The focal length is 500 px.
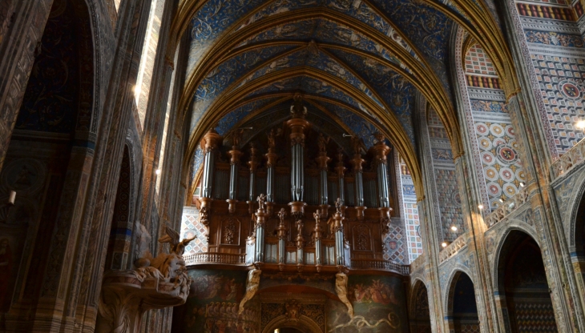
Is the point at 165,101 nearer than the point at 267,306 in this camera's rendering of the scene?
Yes

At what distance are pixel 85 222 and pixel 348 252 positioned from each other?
51.3ft

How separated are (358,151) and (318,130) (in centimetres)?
245

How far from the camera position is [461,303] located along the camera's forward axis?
17656mm

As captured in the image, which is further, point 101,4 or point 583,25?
point 583,25

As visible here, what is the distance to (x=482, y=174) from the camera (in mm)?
15836

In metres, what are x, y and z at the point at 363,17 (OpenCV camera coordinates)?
(2.60, -5.47, 18.25)

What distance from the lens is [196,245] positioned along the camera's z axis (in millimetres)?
21562

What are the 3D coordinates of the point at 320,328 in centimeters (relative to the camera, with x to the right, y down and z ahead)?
(112, 655, 2014)

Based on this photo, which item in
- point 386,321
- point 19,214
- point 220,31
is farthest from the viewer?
point 386,321

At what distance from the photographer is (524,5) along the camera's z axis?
14414mm

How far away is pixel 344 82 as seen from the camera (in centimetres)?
2220

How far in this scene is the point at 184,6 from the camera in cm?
1327

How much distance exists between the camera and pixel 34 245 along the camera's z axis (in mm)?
6027

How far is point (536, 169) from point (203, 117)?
41.4 feet

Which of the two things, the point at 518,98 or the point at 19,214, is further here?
the point at 518,98

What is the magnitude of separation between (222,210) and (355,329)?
7.48 meters

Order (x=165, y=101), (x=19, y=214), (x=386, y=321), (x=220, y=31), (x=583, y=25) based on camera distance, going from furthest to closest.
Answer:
(x=386, y=321) → (x=220, y=31) → (x=583, y=25) → (x=165, y=101) → (x=19, y=214)

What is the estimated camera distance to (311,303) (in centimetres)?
2064

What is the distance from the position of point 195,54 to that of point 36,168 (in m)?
11.2

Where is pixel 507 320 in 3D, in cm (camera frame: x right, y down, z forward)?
(595, 427, 1379)

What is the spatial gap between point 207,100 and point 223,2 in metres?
5.14

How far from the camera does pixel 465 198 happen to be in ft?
52.9
